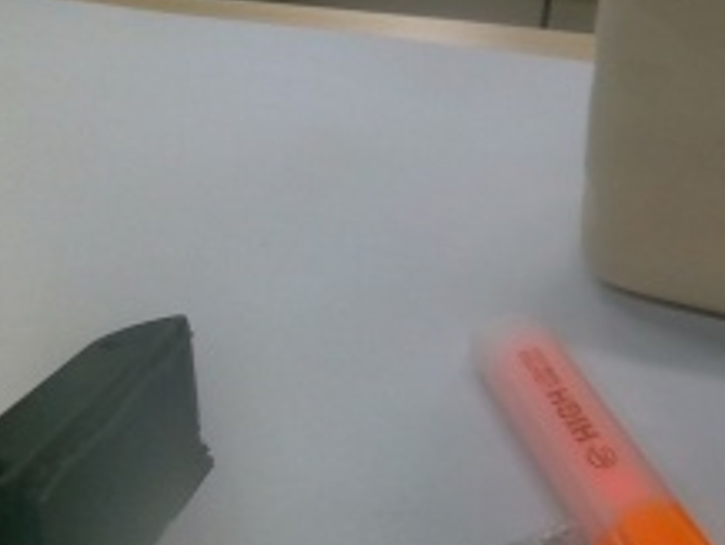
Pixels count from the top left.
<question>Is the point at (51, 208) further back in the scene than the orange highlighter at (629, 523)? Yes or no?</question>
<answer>yes</answer>
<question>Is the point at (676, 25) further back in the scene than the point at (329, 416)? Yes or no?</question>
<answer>no</answer>
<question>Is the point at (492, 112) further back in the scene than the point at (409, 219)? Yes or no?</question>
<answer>yes</answer>
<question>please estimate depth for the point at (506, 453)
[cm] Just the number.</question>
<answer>20.0</answer>
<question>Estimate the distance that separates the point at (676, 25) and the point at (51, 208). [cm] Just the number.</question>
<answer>27.1</answer>
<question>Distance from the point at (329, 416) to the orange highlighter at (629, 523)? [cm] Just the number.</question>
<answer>9.4</answer>
